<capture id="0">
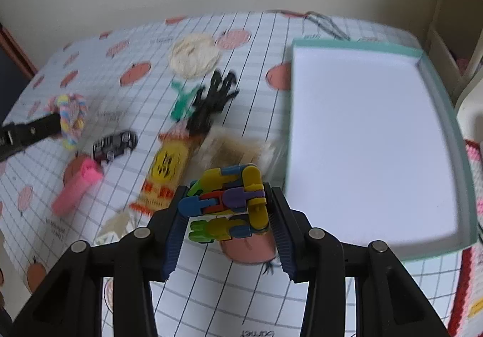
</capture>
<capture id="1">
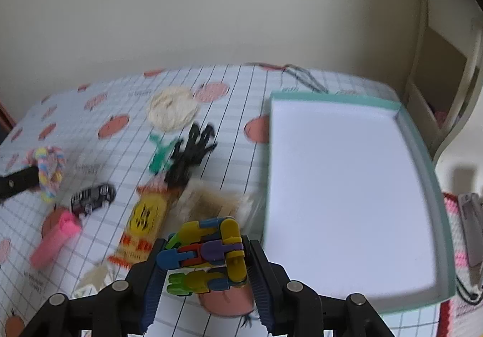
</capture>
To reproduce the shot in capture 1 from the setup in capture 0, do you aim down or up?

Up

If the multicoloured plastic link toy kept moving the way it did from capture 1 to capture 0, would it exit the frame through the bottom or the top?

The top

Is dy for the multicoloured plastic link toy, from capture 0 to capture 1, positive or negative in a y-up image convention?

Negative

